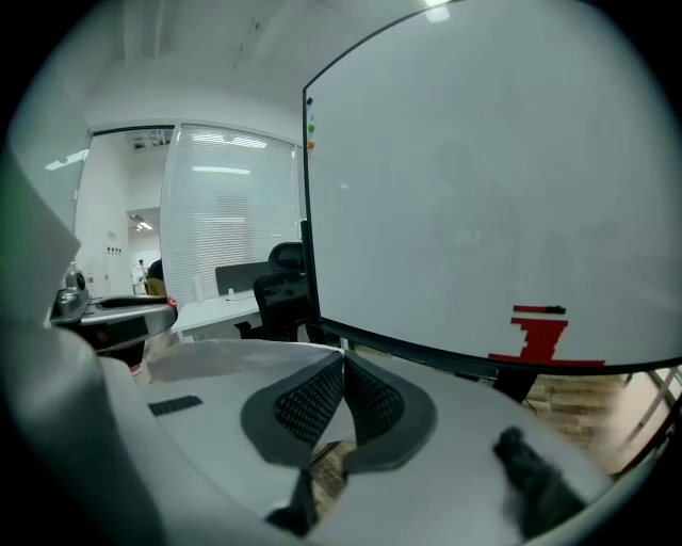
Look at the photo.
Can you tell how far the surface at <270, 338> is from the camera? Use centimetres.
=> Looks like 87.7 centimetres.
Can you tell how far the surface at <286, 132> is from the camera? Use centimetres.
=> Looks like 152.8 centimetres.
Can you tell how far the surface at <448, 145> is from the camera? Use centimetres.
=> Looks like 20.4 centimetres.
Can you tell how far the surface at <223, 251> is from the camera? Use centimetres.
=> Looks like 121.2 centimetres.
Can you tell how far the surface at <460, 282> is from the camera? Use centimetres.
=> Looks like 23.6 centimetres.
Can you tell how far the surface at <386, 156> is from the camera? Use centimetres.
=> Looks like 28.5 centimetres.
